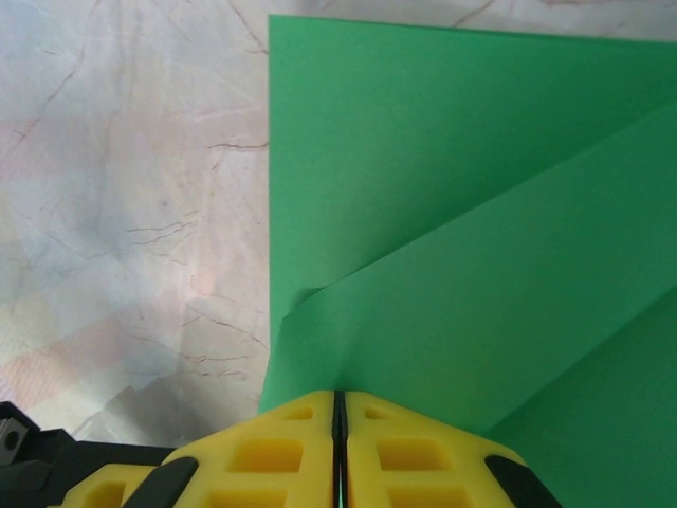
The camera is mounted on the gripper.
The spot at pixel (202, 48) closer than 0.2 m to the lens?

yes

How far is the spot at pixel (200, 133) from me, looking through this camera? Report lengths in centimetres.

I'd estimate 9.9 cm.

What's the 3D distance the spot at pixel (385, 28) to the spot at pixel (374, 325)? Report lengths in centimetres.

Roughly 5.4 cm.

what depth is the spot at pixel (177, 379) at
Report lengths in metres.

It's roughly 0.148 m from the lens.

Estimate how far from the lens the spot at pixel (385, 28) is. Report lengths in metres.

About 0.066 m.

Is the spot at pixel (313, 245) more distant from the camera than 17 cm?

no

